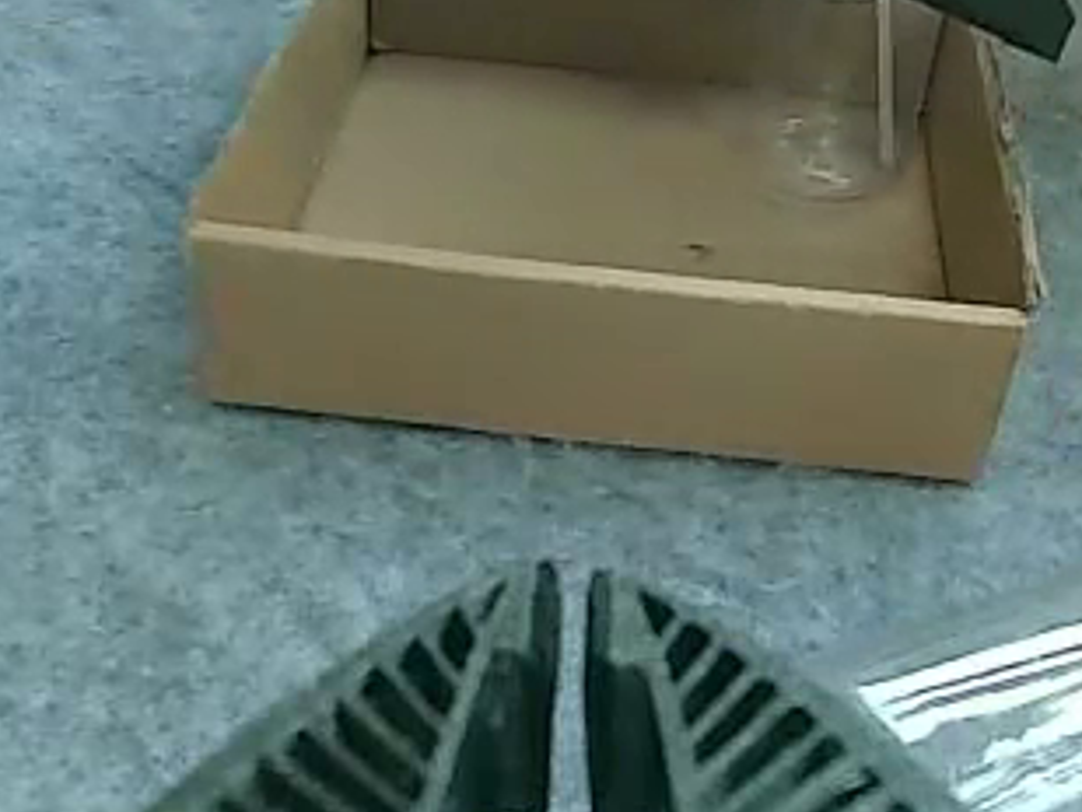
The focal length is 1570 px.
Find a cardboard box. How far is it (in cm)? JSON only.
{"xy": [498, 208], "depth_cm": 36.4}
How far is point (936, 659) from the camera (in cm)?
27.0
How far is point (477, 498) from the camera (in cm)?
29.1
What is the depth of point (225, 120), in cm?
38.8
